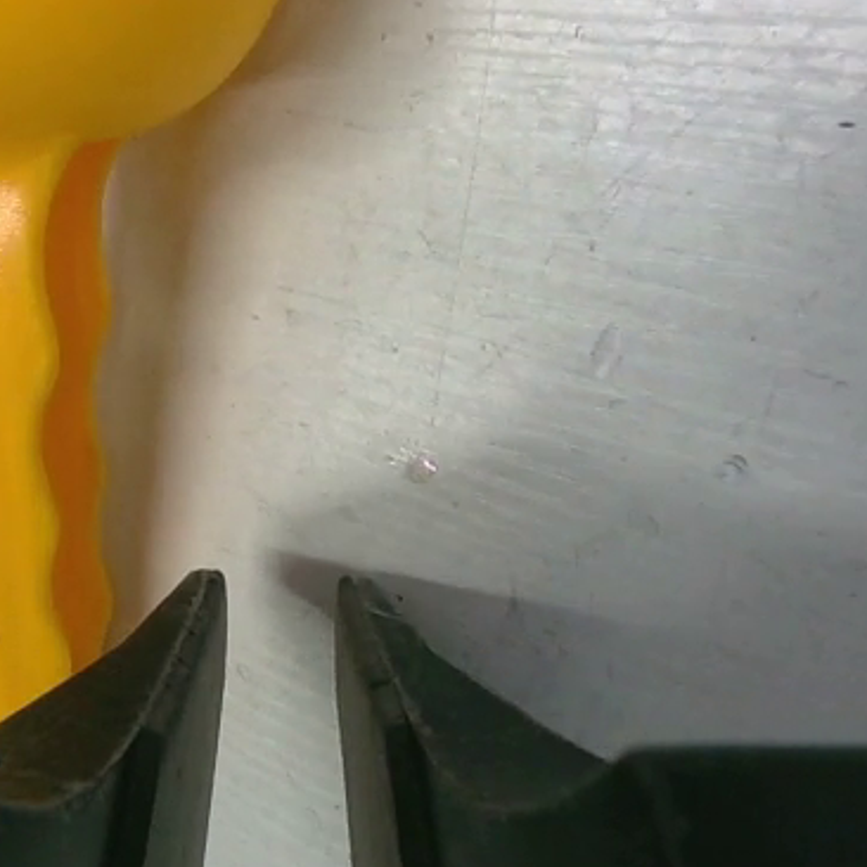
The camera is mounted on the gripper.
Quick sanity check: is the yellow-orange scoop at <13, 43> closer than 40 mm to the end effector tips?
no
